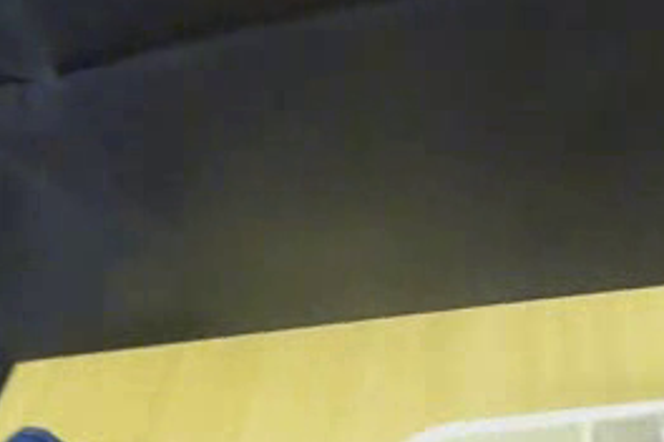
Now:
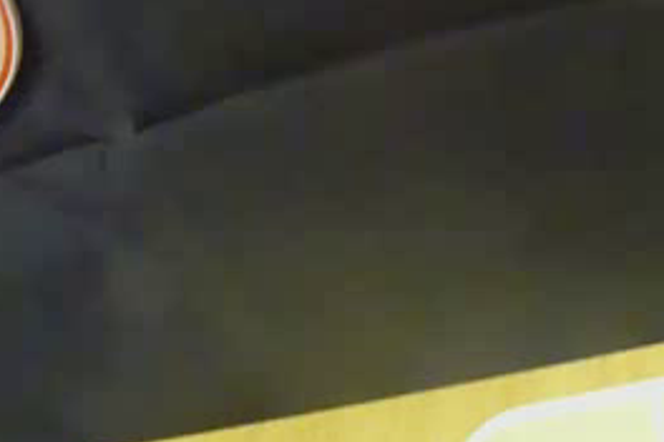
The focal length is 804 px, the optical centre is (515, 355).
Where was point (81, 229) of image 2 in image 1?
[3, 167]
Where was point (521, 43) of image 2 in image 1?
[481, 11]
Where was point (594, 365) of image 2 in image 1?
[520, 313]
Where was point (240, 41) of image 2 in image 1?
out of view
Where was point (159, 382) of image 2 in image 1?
[79, 305]
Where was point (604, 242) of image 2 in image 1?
[543, 203]
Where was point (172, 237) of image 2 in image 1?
[97, 176]
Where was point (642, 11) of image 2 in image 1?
out of view
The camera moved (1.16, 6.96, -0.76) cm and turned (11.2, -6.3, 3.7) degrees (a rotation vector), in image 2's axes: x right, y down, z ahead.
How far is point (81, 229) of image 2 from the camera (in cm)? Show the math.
In image 1: (3, 167)
Lens distortion: too large to triangulate
Depth ~ 49.4 cm
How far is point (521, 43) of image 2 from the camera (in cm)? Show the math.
In image 1: (481, 11)
Lens distortion: too large to triangulate
Depth ~ 39.5 cm
